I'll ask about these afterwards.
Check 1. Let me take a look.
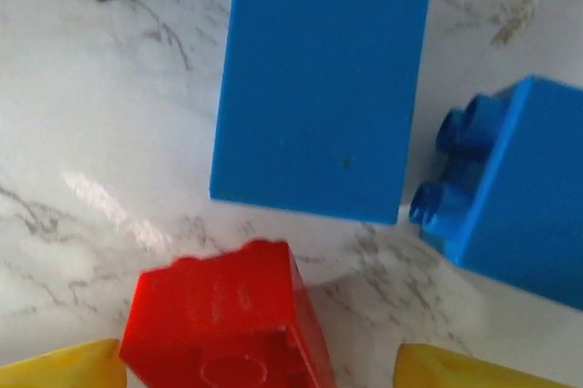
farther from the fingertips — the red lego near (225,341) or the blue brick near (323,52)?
The blue brick.
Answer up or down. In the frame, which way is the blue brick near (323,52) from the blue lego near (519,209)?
Up.
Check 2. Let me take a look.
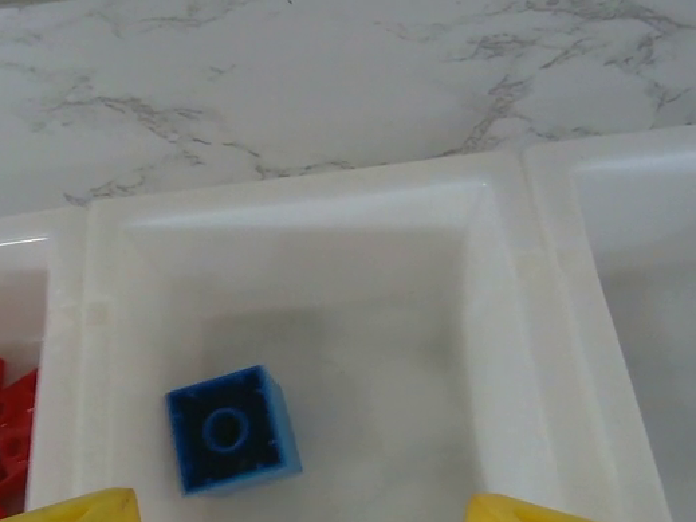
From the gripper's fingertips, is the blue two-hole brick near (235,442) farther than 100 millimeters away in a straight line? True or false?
False.
